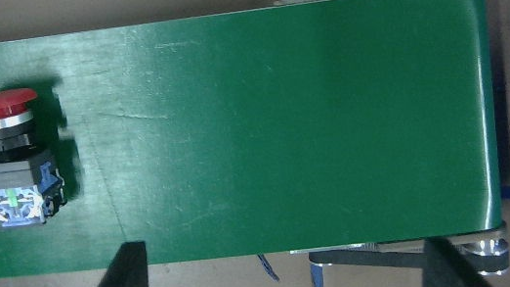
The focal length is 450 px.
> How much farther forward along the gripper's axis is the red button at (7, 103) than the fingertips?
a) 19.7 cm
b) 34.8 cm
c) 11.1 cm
c
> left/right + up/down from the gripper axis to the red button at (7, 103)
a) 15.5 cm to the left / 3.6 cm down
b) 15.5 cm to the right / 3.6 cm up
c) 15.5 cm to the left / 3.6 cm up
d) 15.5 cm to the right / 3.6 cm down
c
